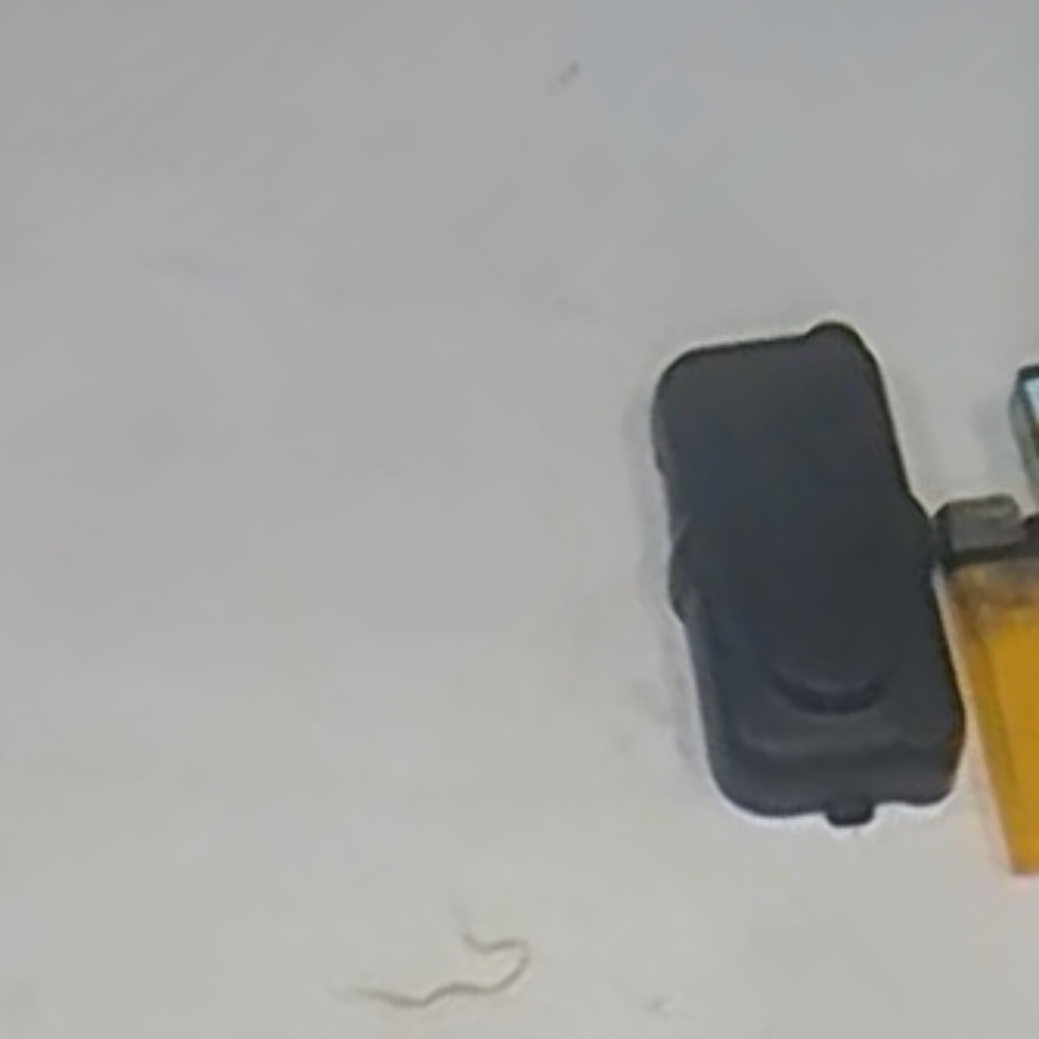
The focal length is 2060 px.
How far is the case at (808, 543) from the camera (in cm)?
43.3
